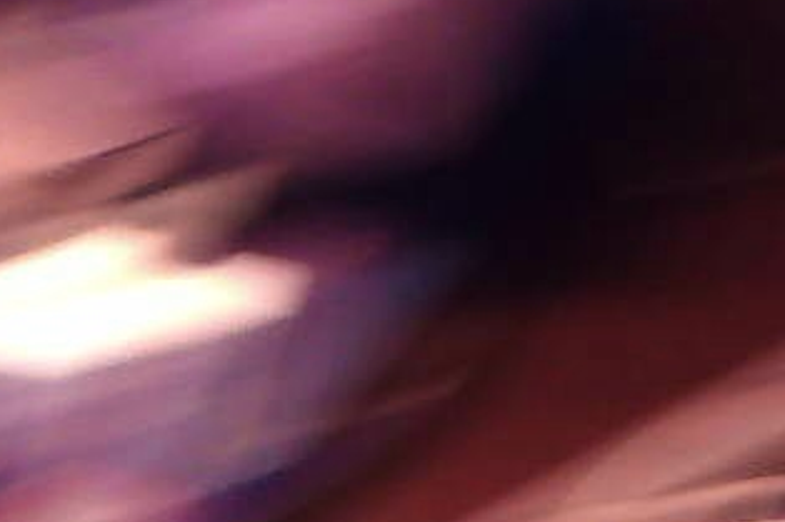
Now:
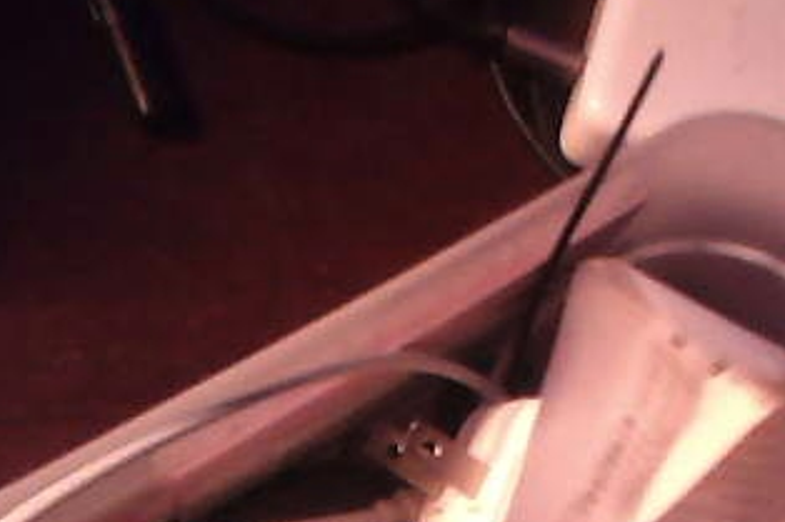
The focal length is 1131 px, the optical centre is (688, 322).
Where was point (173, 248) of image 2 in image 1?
[728, 272]
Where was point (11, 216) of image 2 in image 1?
[627, 246]
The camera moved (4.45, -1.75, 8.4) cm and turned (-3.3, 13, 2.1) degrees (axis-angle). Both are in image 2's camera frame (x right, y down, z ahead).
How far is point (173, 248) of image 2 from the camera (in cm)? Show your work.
Match in image 1: (728, 272)
Lens distortion: small
Corrected for the turn = (728, 272) rotated by (3.3, -13, -2.1) degrees = (465, 208)
Parallax in x = 465 - 173 = 292 px
Pixels from centre = 465 - 688 = -223 px
Depth = (focal length · move right - pixels from centre · move ahead) / parallax = (1131 · 4.45 - (-223) · 8.4) / 292 = (5032.95 - (-1873.2)) / 292 = 6906.15 / 292 = 23.7 cm
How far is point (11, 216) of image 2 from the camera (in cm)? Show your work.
Match in image 1: (627, 246)
Lens distortion: small
Corrected for the turn = (627, 246) rotated by (3.3, -13, -2.1) degrees = (357, 183)
Parallax in x = 357 - 11 = 346 px
Pixels from centre = 357 - 688 = -331 px
Depth = (focal length · move right - pixels from centre · move ahead) / parallax = (1131 · 4.45 - (-331) · 8.4) / 346 = (5032.95 - (-2780.4)) / 346 = 7813.35 / 346 = 22.6 cm
